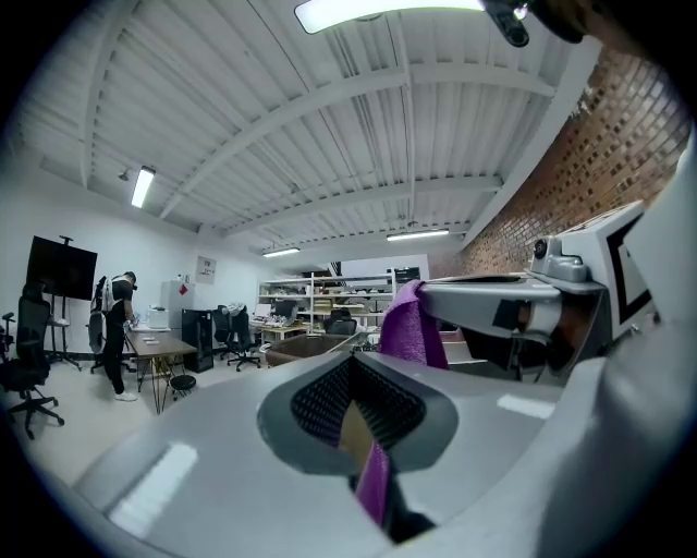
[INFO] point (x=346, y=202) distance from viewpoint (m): 3.04
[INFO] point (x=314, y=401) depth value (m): 0.07
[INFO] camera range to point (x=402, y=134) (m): 1.88
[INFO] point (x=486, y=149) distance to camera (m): 1.87
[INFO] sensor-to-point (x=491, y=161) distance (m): 2.06
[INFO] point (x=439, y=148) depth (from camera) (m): 2.03
